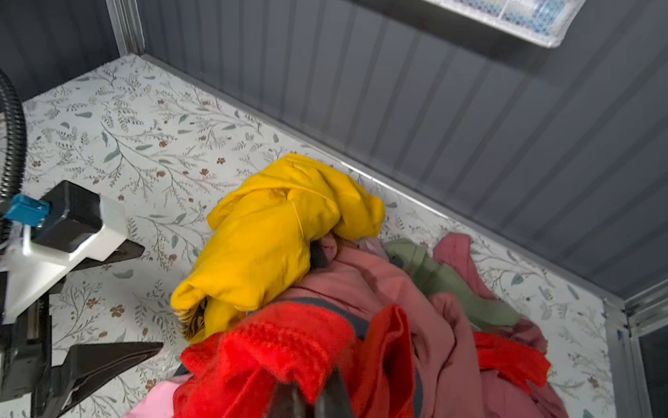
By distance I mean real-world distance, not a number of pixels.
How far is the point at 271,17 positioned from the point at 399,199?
0.41 metres

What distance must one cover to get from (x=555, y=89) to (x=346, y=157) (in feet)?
1.27

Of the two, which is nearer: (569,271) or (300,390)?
(300,390)

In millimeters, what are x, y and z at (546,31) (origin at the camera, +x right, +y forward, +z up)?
(220, 345, 174)

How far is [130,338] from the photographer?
41.6cm

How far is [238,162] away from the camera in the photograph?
0.62 meters

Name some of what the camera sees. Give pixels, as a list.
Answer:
- thin bright-red mesh cloth (266, 347)

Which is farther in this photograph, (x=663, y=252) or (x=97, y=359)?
(x=663, y=252)

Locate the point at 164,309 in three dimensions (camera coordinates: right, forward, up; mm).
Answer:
(-231, 445, -126)

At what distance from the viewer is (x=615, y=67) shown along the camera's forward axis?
437 millimetres

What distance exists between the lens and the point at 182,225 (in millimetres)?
523

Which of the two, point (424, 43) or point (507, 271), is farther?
point (507, 271)

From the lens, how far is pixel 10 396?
0.23m

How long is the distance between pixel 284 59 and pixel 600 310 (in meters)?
0.71

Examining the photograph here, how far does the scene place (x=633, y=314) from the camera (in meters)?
0.64

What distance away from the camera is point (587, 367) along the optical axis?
21.16 inches

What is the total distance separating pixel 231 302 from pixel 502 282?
490 millimetres

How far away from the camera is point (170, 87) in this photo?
709mm
